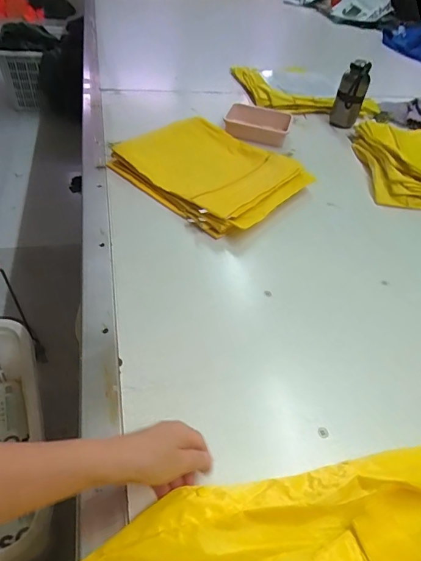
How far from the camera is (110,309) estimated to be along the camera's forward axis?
607mm

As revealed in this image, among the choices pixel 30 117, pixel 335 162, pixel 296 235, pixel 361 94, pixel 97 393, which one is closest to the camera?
pixel 97 393

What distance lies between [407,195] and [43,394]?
4.175 ft

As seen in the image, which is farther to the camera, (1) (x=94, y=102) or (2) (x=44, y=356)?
(2) (x=44, y=356)

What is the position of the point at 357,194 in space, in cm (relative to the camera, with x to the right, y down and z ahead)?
(33.9, -19.9, 91.3)

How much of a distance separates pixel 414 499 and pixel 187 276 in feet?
1.456

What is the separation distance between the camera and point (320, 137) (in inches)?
43.96

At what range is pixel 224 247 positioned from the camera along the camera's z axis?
748 mm

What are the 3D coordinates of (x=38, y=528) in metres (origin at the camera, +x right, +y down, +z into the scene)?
(-0.327, 0.473, 0.755)

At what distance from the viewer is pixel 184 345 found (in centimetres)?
58.6

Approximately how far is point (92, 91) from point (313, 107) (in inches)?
27.04

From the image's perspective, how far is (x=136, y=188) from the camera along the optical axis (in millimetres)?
830

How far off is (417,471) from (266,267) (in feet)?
1.248

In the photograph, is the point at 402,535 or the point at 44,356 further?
the point at 44,356

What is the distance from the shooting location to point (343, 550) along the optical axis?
1.351ft

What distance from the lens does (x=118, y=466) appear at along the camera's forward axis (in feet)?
1.222

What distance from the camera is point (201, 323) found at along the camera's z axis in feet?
2.035

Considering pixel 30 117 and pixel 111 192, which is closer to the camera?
pixel 111 192

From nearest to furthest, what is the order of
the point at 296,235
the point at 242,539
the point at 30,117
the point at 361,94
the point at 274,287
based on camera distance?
the point at 242,539 → the point at 274,287 → the point at 296,235 → the point at 361,94 → the point at 30,117

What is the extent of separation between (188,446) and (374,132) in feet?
3.201

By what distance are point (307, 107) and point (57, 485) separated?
1.222 metres

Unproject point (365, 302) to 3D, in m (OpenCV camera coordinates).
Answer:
(0.266, 0.037, 0.683)

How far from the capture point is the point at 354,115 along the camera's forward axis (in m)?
1.145
